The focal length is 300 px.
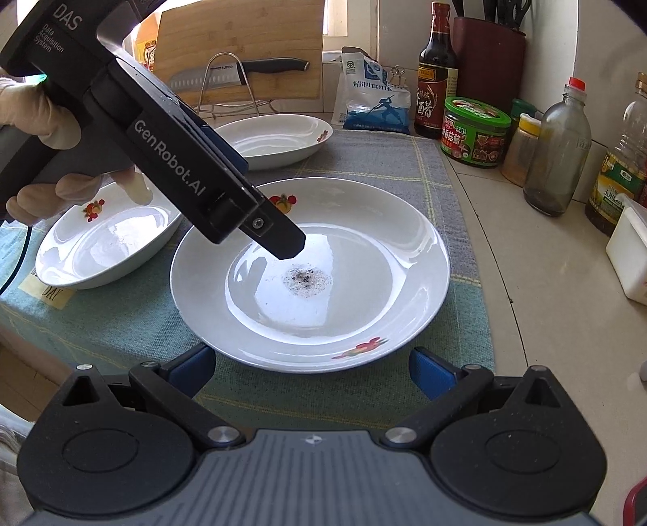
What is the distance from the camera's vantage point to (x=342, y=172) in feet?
1.103

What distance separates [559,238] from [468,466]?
0.326m

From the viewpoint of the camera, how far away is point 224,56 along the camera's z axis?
424mm

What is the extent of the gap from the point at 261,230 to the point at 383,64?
0.531 meters

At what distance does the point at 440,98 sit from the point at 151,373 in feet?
1.648

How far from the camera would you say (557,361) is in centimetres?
15.2

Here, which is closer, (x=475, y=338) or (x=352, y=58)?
(x=475, y=338)

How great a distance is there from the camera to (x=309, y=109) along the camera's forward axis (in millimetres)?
554

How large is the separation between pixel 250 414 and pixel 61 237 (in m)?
0.284

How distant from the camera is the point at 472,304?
0.622 feet

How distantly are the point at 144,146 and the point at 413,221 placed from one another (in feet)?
0.608

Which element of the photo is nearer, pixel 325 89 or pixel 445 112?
pixel 445 112

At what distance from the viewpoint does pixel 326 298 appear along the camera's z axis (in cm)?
19.5

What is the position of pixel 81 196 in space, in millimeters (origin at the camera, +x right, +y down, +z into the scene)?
(-117, -41, 114)

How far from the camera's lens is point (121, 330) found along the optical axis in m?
0.183

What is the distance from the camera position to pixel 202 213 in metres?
0.099

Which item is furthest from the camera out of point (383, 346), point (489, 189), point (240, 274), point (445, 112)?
point (445, 112)

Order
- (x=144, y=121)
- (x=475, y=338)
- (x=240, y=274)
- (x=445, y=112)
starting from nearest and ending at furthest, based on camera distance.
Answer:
(x=144, y=121) < (x=475, y=338) < (x=240, y=274) < (x=445, y=112)

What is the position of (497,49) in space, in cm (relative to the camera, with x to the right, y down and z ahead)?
(29.0, -35.8, 30.1)

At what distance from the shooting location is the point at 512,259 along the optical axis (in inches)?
8.87

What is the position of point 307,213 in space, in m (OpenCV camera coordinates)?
(-0.005, -0.055, 0.253)

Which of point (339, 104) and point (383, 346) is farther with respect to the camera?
point (339, 104)

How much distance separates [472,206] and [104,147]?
12.74 inches
